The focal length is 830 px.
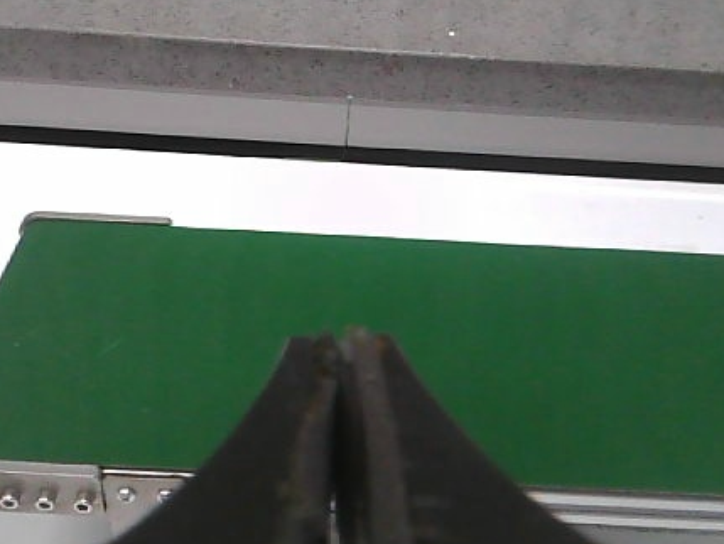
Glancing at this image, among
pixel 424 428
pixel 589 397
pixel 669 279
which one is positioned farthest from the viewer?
pixel 669 279

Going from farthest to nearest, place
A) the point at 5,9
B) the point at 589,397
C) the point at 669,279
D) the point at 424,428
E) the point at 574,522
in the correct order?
the point at 5,9 → the point at 669,279 → the point at 589,397 → the point at 574,522 → the point at 424,428

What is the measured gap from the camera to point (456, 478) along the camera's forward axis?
0.259 feet

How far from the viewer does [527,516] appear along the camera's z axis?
0.07 m

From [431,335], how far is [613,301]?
97mm

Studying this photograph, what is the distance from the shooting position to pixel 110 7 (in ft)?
1.86

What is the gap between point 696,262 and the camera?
0.45m

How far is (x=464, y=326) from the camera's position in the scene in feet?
1.32

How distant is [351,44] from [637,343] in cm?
27.7

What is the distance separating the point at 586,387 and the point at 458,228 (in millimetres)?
207

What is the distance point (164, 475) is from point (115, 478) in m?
0.02

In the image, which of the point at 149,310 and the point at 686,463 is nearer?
the point at 686,463

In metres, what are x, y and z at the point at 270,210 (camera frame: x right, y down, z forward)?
(-0.063, -0.042, 0.566)

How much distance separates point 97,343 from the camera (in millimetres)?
377

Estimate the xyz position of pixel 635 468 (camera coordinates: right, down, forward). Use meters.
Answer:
(0.111, 0.079, 0.349)

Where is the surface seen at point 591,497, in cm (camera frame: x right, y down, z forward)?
(9.1, 8.8, 34.1)

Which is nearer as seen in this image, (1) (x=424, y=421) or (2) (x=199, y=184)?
(1) (x=424, y=421)

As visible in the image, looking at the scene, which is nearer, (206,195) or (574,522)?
(574,522)

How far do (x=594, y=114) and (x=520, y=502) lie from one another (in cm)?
54.6

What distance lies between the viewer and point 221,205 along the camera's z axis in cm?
56.6

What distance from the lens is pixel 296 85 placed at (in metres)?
0.57

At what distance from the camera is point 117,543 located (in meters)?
0.07

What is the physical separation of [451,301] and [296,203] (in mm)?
194
